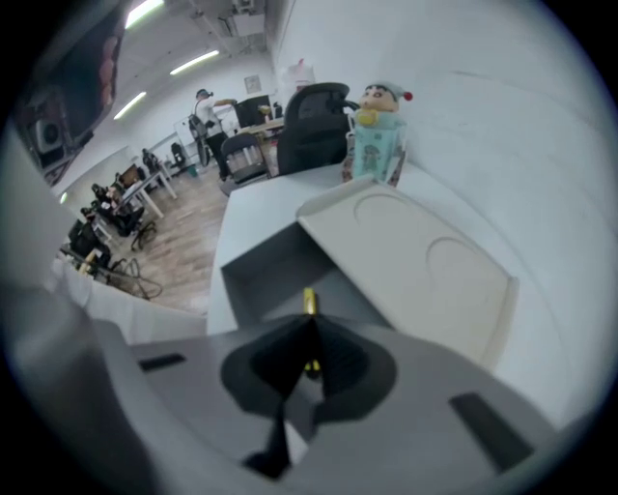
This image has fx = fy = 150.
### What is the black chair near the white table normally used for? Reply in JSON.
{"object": "black chair", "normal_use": "sitting on"}

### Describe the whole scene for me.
A gripper is held over a white table where a box lies open beside a white wall, with a cartoon figure standing behind it. Further back is a bright room with a wood-look floor, desks, chairs and some people. Long lights run along the ceiling.

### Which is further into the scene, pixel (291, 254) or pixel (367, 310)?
pixel (291, 254)

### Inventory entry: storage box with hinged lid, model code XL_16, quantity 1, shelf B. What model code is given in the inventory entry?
XL_16

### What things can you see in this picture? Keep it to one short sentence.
An open box, a cartoon figure, tables, chairs, ceiling lights and a few people are in view.

